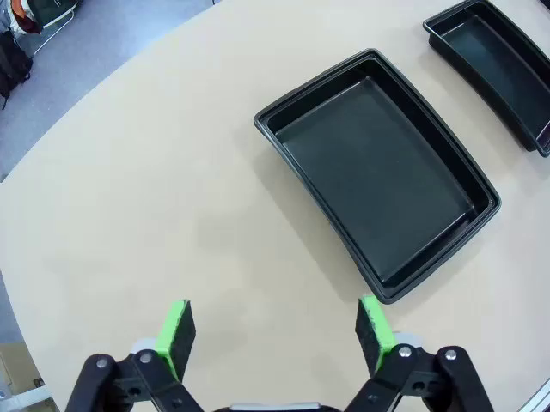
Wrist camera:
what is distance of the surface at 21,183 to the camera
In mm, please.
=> 317 mm.
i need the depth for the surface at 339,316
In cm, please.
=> 24.7 cm.
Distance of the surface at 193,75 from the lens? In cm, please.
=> 30.7 cm.
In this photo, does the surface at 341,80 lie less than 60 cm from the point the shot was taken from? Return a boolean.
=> True
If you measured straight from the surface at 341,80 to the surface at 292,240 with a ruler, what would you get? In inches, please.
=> 6.1 in.
